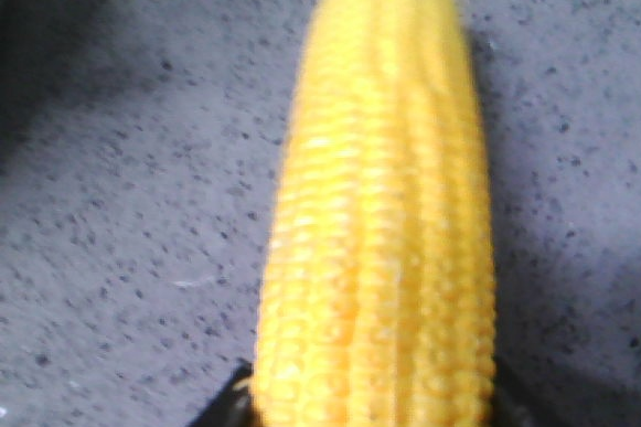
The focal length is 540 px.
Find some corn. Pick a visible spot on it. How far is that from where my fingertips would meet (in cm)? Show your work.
Where the fingertips would meet: pixel (360, 398), depth ≈ 11.7 cm
Corn: pixel (376, 369), depth ≈ 8.1 cm
Ahead = object depth − fingertip depth = 8.1 − 11.7 = -3.6 cm
Right of the fingertips ≈ 0.2 cm
Down from the fingertips ≈ -1.4 cm
Total distance = √(ahead² + right² + down²) = √((-3.6)² + 0.2² + (-1.4)²) = 3.9 cm
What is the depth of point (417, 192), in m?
0.096
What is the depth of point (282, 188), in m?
0.108
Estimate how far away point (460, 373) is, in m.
0.086
